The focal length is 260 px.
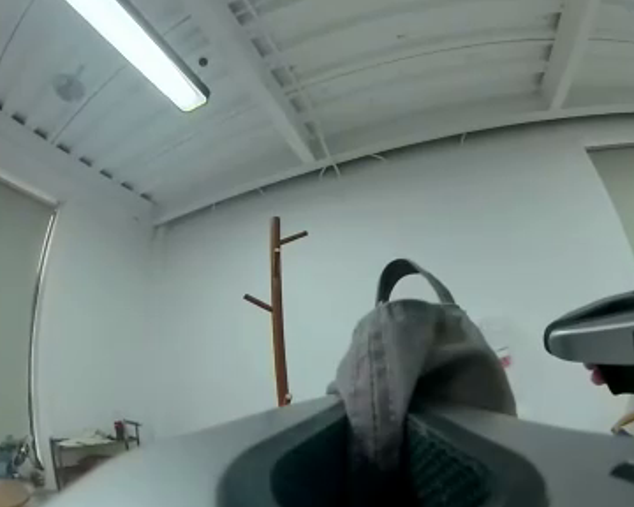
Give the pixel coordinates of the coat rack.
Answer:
[277,317]

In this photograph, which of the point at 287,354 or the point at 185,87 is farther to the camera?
the point at 287,354

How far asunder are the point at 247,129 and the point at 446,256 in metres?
1.524

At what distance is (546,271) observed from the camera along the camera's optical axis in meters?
1.120

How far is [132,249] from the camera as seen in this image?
2.159 m

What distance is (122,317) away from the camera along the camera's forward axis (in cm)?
194.8

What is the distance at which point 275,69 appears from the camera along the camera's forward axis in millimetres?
1316

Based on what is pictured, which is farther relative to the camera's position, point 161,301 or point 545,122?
point 161,301

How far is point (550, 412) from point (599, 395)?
0.308 m

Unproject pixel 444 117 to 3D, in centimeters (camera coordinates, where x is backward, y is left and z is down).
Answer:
(-151.8, -80.8, -92.0)

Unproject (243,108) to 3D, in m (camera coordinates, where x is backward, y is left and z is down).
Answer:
(-1.572, 0.477, -0.904)

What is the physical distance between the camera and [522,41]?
39.27 inches

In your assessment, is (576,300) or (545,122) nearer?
(576,300)

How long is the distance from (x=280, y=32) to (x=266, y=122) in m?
0.626

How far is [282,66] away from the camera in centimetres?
130.2

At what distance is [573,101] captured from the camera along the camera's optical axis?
1146mm

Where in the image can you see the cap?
(412,360)

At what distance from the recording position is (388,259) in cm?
152.1

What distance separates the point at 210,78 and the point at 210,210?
1.178 meters
